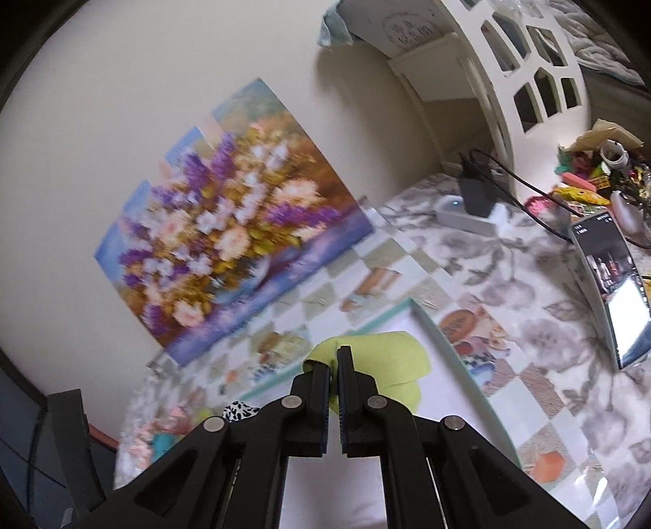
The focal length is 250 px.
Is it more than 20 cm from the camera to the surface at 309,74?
Yes.
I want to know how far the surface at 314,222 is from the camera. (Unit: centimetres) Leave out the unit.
46.1
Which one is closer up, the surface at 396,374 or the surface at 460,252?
surface at 396,374
